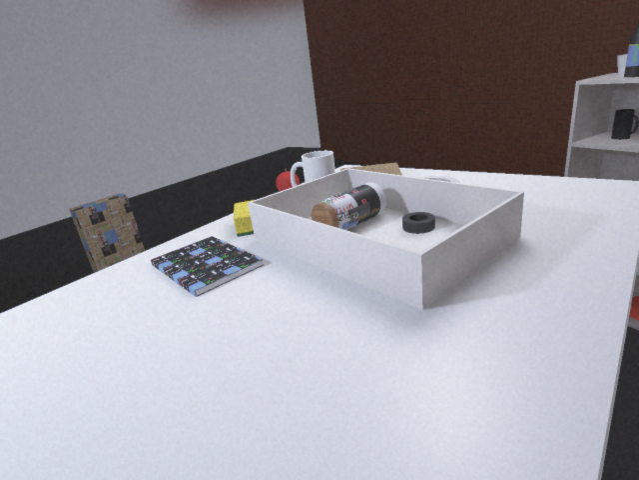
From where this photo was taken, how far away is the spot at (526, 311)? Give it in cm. 45.4
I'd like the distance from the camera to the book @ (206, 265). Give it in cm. 65.1
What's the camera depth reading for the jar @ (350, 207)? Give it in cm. 70.4
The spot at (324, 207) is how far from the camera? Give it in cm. 68.5
